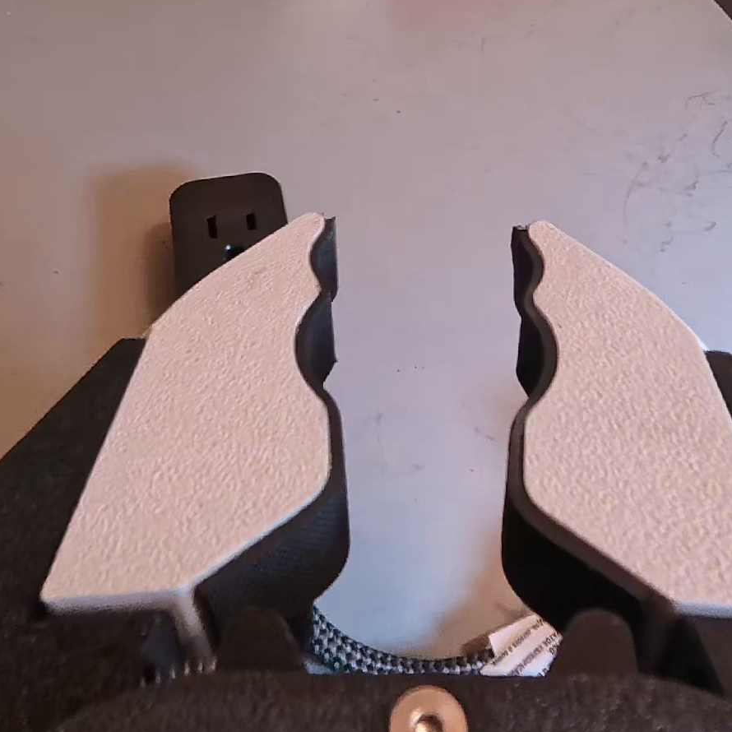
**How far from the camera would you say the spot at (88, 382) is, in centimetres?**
9.2 centimetres

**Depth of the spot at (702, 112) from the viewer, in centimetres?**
30.7 centimetres

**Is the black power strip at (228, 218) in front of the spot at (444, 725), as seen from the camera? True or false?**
false

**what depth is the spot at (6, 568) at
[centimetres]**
7.3 centimetres

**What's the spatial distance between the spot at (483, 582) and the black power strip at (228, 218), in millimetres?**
141 millimetres

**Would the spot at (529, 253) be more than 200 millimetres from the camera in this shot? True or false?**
false

